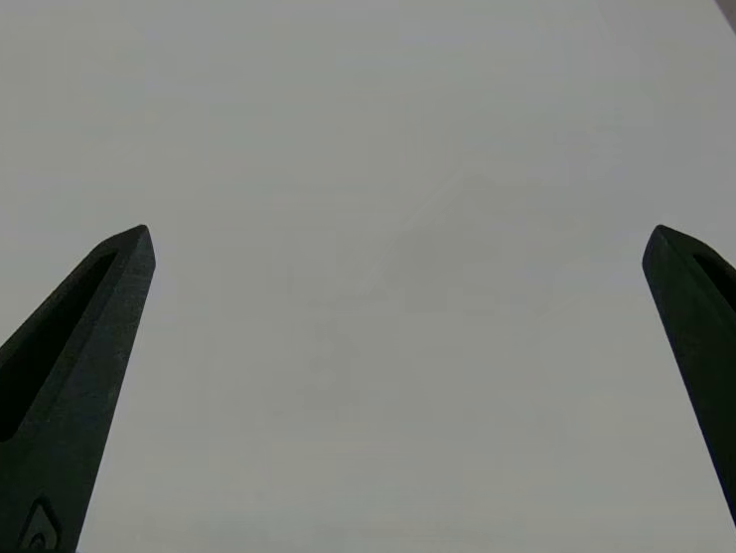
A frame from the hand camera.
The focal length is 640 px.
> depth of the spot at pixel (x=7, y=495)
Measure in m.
Somewhere near 0.069 m.
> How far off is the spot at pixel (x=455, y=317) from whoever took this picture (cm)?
Its depth is about 23.8 cm.
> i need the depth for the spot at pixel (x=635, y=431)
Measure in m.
Close to 0.219 m.
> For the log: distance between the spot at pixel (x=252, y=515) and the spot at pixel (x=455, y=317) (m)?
0.101 m or so.
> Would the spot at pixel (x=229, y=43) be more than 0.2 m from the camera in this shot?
yes
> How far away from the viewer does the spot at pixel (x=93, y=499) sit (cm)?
18.1 cm or so.
